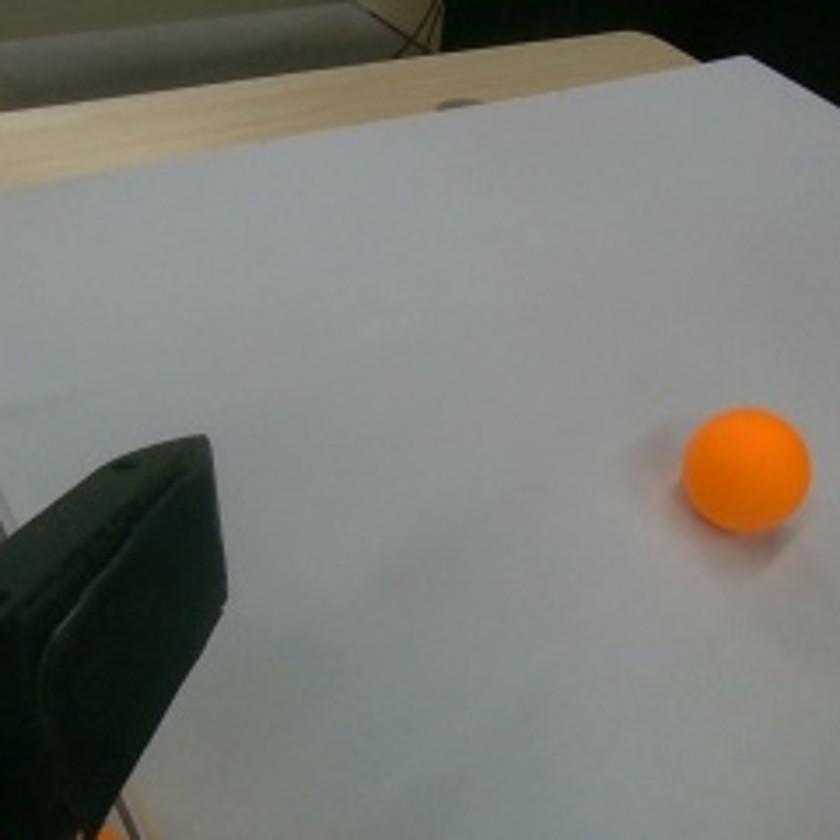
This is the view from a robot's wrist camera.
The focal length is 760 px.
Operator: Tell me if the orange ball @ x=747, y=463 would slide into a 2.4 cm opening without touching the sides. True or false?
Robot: False.
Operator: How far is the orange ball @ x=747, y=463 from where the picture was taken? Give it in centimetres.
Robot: 23.2 cm.
